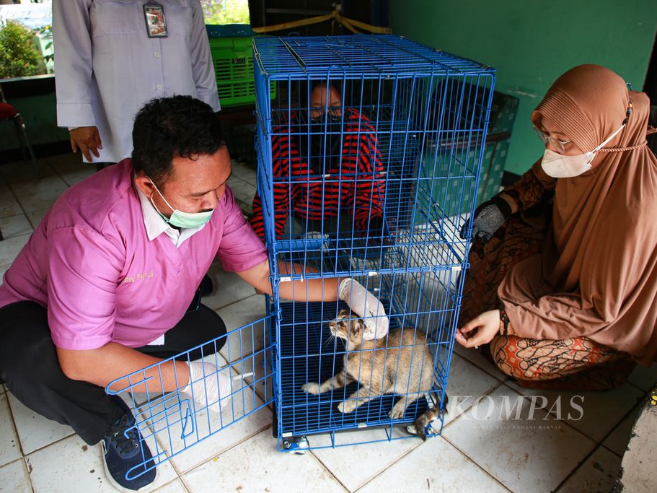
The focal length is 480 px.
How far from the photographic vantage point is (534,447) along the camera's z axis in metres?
1.56

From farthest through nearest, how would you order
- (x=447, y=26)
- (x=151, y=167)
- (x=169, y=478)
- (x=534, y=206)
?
(x=447, y=26)
(x=534, y=206)
(x=169, y=478)
(x=151, y=167)

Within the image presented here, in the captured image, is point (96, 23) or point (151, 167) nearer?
point (151, 167)

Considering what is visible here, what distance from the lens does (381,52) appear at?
1393mm

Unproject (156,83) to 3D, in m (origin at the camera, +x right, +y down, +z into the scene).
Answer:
(-0.79, -0.75, 2.24)

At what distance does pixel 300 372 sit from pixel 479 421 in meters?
0.64

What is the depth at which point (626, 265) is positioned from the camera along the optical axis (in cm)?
142

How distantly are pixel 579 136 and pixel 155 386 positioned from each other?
1440 millimetres

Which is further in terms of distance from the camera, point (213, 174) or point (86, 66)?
point (86, 66)

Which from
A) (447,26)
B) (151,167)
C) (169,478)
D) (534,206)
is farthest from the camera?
(447,26)

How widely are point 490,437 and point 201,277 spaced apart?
3.57 ft

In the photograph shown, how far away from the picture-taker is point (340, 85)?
229 centimetres

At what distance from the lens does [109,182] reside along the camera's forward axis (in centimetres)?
132

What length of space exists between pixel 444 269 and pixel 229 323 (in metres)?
1.15

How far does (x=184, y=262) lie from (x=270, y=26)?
3105mm

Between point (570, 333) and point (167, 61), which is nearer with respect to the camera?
point (570, 333)

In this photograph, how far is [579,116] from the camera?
143 centimetres

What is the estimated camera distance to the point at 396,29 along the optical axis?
385cm

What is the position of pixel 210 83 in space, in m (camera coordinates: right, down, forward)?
(-0.60, -0.83, 2.46)

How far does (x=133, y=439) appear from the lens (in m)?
1.46

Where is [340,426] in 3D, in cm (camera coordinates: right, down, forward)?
(4, 56, 152)

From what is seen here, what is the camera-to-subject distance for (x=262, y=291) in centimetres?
164

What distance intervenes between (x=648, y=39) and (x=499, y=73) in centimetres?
89
